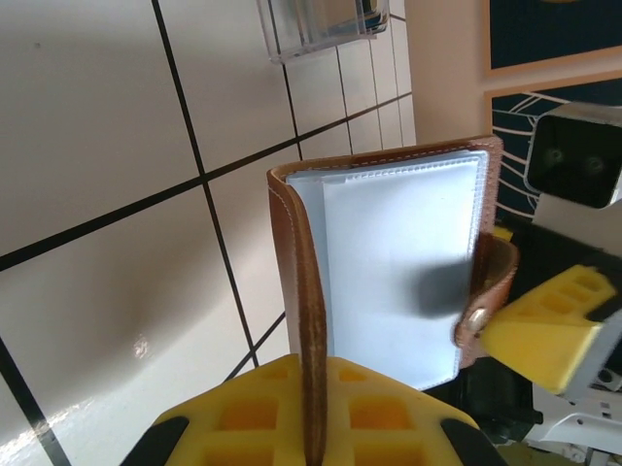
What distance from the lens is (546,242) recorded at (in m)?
0.20

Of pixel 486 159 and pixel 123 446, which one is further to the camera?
pixel 123 446

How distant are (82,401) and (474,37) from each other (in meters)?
0.66

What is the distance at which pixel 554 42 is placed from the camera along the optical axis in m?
0.55

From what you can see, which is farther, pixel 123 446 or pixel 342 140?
pixel 342 140

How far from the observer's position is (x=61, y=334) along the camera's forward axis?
0.12 metres

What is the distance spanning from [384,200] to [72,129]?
0.343 ft

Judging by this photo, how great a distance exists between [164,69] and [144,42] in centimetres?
1.2

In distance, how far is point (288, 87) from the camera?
0.25 metres

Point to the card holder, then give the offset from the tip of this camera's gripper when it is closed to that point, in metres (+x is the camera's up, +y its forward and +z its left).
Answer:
[389,262], offset (0.025, 0.034, -0.025)

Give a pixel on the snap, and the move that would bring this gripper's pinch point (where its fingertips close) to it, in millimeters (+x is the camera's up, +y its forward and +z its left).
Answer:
(473, 317), offset (4, 45, -58)

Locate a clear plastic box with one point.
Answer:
(321,24)

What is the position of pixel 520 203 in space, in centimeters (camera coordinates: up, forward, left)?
(5.4, 64.5, -35.7)

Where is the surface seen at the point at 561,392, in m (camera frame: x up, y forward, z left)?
(-0.062, 0.151, -0.100)

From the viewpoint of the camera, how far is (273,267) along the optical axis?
23.7cm

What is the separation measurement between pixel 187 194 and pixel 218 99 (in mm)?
54

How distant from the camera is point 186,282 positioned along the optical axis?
0.563 ft

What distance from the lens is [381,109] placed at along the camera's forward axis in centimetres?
44.7

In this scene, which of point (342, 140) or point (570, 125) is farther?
point (342, 140)

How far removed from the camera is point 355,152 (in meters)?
0.37

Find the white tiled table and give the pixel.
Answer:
(97, 146)
